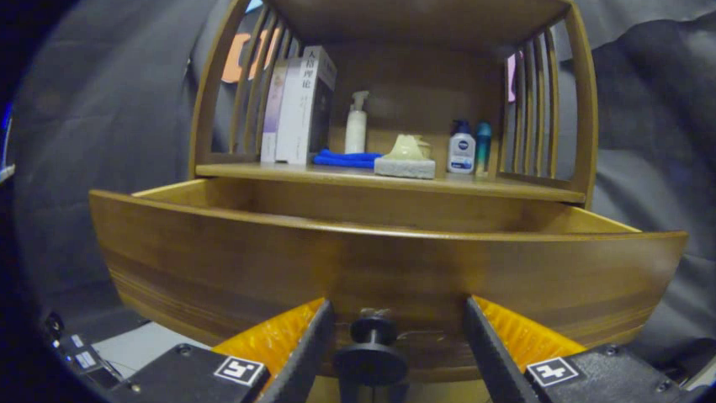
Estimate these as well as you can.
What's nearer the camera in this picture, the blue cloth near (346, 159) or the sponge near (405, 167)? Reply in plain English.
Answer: Of the blue cloth near (346, 159) and the sponge near (405, 167), the shallower in depth is the sponge.
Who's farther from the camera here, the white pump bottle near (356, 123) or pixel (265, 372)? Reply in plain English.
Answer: Seen from the camera, of the white pump bottle near (356, 123) and pixel (265, 372) the further one is the white pump bottle near (356, 123).
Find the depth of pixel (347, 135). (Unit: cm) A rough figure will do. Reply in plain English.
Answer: The z-distance from the camera to pixel (347, 135) is 60cm.
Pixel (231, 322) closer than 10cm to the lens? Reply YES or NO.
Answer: NO
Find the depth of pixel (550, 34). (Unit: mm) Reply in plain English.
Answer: From the lens, pixel (550, 34) is about 312mm away.
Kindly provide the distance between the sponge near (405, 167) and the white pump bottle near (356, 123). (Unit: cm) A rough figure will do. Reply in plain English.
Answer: Straight-line distance, the sponge near (405, 167) to the white pump bottle near (356, 123): 33cm.
